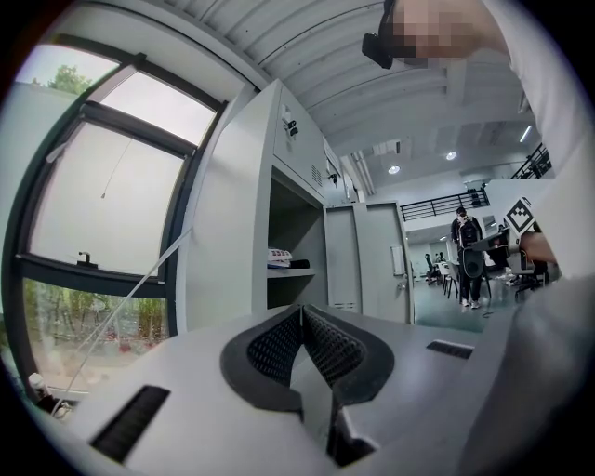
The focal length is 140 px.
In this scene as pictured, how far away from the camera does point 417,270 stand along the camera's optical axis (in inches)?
169.74

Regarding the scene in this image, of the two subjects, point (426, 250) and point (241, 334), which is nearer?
point (241, 334)

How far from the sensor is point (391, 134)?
1261mm

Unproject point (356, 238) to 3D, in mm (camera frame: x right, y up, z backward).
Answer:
(181, -4, -423)

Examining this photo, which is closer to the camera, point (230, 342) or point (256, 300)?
point (230, 342)

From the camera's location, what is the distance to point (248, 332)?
0.215 ft

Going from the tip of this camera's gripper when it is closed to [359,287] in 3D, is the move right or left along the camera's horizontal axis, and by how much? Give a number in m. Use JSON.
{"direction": "right", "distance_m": 0.172}

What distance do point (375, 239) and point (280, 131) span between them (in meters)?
0.419

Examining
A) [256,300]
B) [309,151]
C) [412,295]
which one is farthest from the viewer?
[309,151]

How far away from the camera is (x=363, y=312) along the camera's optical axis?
358mm

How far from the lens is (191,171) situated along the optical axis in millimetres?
676

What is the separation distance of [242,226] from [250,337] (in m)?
0.200

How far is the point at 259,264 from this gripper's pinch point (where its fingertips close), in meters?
0.123

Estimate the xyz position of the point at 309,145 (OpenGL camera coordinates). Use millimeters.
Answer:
(37, 331, -453)

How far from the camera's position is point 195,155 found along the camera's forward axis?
69.9 cm

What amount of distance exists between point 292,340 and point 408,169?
6755mm

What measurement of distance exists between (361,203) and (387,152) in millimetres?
5284

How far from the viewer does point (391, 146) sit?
359.5 centimetres

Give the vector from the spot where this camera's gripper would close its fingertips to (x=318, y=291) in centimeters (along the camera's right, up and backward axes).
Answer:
(5.6, -12.4, -32.9)

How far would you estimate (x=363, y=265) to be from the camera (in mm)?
394

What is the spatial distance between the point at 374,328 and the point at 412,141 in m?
5.570

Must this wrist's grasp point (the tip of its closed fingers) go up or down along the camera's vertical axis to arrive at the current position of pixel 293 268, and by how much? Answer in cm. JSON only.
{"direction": "down", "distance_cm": 5.4}

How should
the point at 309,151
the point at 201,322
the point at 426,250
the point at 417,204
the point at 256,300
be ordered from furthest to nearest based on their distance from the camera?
the point at 417,204 > the point at 426,250 > the point at 309,151 > the point at 201,322 > the point at 256,300

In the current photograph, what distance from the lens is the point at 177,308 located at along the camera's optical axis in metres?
0.505

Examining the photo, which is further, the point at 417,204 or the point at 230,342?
the point at 417,204

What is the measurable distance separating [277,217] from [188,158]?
2.413 ft

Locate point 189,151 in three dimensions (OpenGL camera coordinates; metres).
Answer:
(-0.691, 0.544, -0.666)
